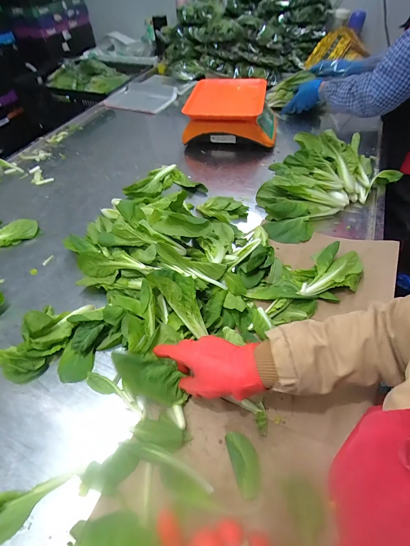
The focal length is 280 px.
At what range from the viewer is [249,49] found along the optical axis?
107.6cm

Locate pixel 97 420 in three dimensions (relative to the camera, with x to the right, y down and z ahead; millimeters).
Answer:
(-161, 221, 424)

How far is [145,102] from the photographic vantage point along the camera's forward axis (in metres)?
1.16

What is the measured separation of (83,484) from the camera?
14.69 inches

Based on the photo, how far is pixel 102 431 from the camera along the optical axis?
1.360 feet

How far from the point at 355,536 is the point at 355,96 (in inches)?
36.93

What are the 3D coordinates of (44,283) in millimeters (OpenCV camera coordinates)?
(-333, 23, 588)

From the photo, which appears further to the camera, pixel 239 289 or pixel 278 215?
pixel 278 215

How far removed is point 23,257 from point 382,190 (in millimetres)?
866

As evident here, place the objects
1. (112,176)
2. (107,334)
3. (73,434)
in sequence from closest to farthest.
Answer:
1. (73,434)
2. (107,334)
3. (112,176)

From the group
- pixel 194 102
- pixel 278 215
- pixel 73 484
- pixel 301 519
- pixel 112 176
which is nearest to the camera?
pixel 301 519

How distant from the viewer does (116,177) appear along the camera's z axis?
81.9 cm

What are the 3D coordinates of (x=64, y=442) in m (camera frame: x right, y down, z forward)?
(-0.201, 0.243, 0.407)

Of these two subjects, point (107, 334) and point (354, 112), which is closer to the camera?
point (107, 334)

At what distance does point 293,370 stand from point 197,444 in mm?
177

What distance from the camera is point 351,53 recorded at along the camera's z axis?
1.11 meters

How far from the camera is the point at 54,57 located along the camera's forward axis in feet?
4.54

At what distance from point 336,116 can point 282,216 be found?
2.214 ft

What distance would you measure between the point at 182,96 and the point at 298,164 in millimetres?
768

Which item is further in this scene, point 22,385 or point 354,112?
point 354,112

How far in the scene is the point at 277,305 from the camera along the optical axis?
0.51 m

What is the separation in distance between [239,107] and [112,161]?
1.453 ft

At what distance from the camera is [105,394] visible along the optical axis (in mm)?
445
